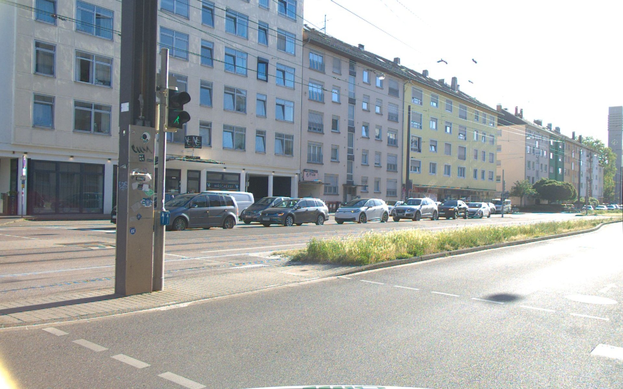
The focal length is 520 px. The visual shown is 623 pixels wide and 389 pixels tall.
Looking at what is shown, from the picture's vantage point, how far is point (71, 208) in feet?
102

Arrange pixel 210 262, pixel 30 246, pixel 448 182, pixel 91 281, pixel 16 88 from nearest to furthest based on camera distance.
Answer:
1. pixel 91 281
2. pixel 210 262
3. pixel 30 246
4. pixel 16 88
5. pixel 448 182

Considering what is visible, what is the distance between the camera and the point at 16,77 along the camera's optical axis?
28.1 meters

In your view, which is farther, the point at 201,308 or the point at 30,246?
the point at 30,246

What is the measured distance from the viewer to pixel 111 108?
32385mm

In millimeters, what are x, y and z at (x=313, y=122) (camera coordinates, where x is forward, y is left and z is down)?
(49014, 252, -6165)

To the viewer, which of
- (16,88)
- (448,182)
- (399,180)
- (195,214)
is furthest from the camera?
(448,182)

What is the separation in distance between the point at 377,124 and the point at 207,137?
24.2 m

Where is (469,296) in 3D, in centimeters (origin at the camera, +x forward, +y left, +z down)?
(803, -234, 154)

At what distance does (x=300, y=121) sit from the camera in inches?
1835

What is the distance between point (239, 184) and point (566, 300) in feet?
115

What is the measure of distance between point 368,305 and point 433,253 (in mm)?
6157

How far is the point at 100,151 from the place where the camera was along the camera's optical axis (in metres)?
32.1

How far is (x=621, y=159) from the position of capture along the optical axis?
43.4 meters

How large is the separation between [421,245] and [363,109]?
43.1 m

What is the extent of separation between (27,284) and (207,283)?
2.76 metres

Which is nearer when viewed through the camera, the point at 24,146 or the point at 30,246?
the point at 30,246

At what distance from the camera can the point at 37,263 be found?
401 inches

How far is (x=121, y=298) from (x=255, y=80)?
36383 millimetres

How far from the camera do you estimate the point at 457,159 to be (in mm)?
74045

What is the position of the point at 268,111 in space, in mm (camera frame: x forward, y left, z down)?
(43270, 3960, -6325)

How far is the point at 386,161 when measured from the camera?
59.1m

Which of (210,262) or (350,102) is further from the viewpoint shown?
(350,102)
